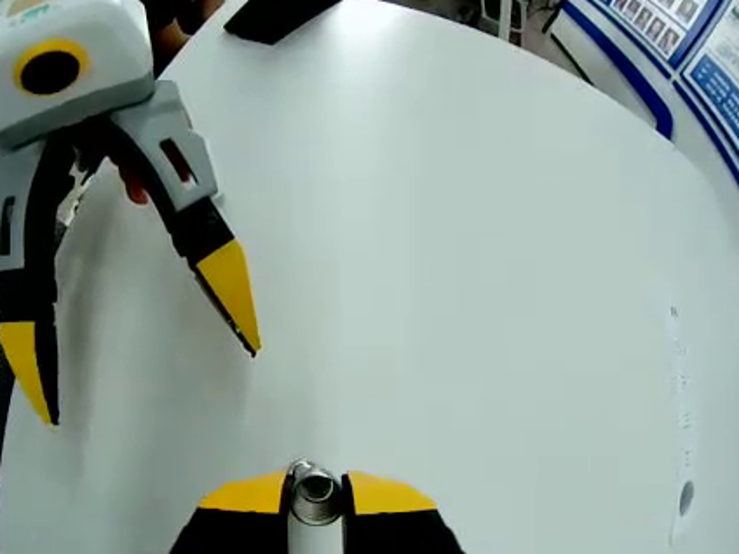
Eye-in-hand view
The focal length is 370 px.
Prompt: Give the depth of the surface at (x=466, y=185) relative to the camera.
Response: Looking through the camera, the surface at (x=466, y=185) is about 29.9 cm away.

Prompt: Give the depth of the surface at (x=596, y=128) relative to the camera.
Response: Looking through the camera, the surface at (x=596, y=128) is about 45.7 cm away.

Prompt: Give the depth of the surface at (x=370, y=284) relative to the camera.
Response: Looking through the camera, the surface at (x=370, y=284) is about 23.3 cm away.

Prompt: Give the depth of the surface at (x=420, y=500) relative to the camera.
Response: Looking through the camera, the surface at (x=420, y=500) is about 8.2 cm away.

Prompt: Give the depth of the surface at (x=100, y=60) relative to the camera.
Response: Looking through the camera, the surface at (x=100, y=60) is about 8.7 cm away.

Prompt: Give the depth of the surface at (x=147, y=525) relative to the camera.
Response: Looking through the camera, the surface at (x=147, y=525) is about 13.5 cm away.

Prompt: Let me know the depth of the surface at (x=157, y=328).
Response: The surface at (x=157, y=328) lies at roughly 18.6 cm from the camera.

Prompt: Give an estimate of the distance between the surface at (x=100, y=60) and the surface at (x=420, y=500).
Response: The surface at (x=420, y=500) lies at a distance from the surface at (x=100, y=60) of about 17.3 cm.

